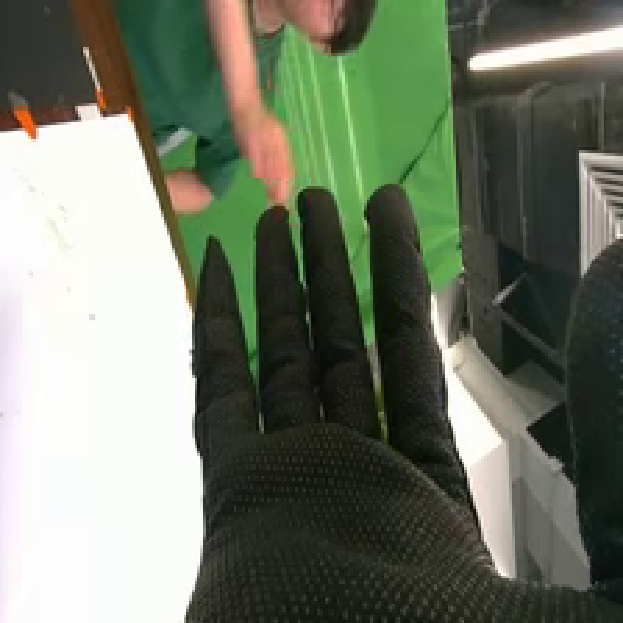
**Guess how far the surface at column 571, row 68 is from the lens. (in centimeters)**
Approximately 166.2cm.

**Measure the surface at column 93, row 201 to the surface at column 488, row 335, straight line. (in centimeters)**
The distance is about 330.2cm.

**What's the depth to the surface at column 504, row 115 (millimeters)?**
I'd say 2040mm.

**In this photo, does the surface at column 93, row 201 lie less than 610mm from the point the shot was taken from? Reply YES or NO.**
YES

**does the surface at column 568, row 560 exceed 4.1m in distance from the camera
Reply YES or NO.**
NO

